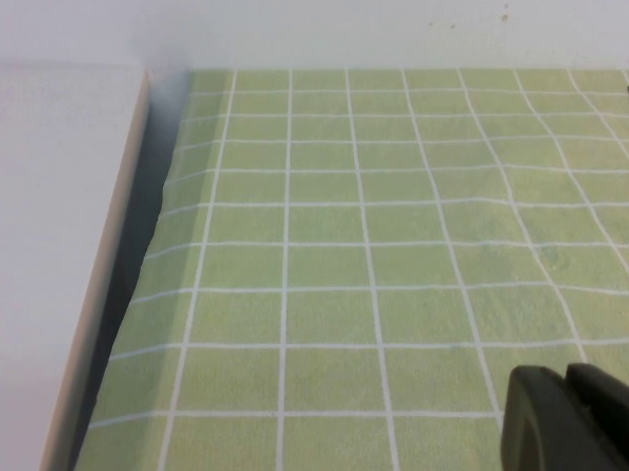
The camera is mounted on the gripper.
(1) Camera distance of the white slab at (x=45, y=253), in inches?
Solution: 15.2 in.
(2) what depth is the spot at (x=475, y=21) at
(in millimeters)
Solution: 579 mm.
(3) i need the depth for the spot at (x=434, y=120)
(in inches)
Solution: 20.7 in.
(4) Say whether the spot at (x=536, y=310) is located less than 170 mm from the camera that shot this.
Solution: Nope.
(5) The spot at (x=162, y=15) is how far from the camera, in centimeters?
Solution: 56.4 cm.
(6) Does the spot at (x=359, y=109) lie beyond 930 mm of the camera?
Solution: Nope.
